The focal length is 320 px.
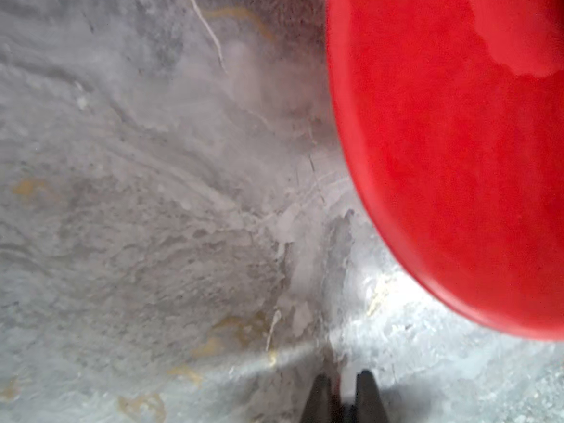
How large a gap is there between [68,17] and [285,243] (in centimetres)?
8.0

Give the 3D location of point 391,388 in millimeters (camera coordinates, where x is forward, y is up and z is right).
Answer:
(118, -63, 42)

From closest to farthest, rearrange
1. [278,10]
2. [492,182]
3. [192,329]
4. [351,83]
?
[351,83], [492,182], [278,10], [192,329]

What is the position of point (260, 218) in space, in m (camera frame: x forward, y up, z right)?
(0.105, -0.002, -0.006)

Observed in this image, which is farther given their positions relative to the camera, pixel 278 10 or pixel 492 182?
pixel 278 10

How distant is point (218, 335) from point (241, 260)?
0.026 metres

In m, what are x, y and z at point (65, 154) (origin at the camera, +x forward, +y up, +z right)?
(0.103, 0.015, -0.059)

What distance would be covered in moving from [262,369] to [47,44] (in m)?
0.109

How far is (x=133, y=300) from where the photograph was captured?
113mm

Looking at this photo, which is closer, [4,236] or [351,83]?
[351,83]

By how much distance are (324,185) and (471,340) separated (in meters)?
0.080

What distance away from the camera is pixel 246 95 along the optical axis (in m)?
0.097

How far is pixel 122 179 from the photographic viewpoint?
0.342ft

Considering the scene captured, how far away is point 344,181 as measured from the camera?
0.332 ft

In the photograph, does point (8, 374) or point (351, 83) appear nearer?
point (351, 83)

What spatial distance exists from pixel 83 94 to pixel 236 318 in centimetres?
7.5

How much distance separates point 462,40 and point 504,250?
5.8cm

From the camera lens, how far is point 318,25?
9.2 cm

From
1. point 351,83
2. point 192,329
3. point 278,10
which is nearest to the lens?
point 351,83

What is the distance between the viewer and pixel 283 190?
0.337 feet

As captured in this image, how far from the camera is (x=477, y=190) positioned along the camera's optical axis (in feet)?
0.220

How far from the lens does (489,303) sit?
54 mm

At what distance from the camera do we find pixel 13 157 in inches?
4.10
